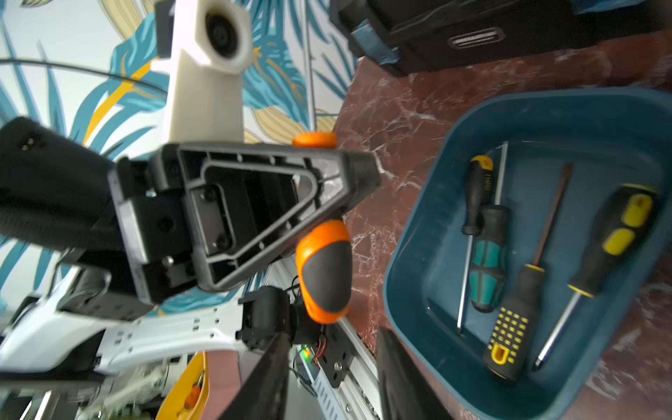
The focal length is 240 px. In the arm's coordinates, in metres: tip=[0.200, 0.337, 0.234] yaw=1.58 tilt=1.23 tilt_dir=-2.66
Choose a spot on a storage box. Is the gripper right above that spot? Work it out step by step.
Storage box: pixel (406, 236)
Spot straight below the gripper: (515, 351)
Offset right in the picture: about -0.060 m
Offset up in the picture: about 0.108 m
Picture right, in the arm's axes = (cos(yaw), sin(yaw)) = (cos(1.58), sin(1.58)) = (-0.009, 1.000)
Picture up, in the arm's axes = (-sin(yaw), cos(yaw)) = (-1.000, -0.009)
Move = offset right * picture right + offset up * picture up = -0.060 * (-0.009, 1.000) + 0.108 * (-1.000, -0.009) = (-0.107, -0.061) m
Goal = tip + move = (0.200, 0.337) + (-0.107, -0.061) = (0.093, 0.276) m
Distance to move = sqrt((-0.107)^2 + (-0.061)^2) = 0.123 m
Lined up (within 0.02 m)? 0.123 >= 0.02, so no
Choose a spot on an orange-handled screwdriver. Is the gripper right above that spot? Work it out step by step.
Orange-handled screwdriver: pixel (324, 276)
Spot straight below the gripper: (515, 351)
Offset right in the picture: about 0.007 m, after correcting for the viewing angle (in raw pixels, the point is left of the landing spot)
Offset up in the picture: about 0.021 m
Picture right, in the arm's axes = (cos(yaw), sin(yaw)) = (cos(1.58), sin(1.58)) = (-0.009, 1.000)
Picture up, in the arm's axes = (-sin(yaw), cos(yaw)) = (-1.000, -0.009)
Move = offset right * picture right + offset up * picture up = 0.007 * (-0.009, 1.000) + 0.021 * (-1.000, -0.009) = (-0.021, 0.007) m
Goal = tip + move = (0.200, 0.337) + (-0.021, 0.007) = (0.179, 0.344) m
Distance to move = sqrt((-0.021)^2 + 0.007^2) = 0.022 m
Lined up (within 0.02 m)? 0.022 >= 0.02, so no
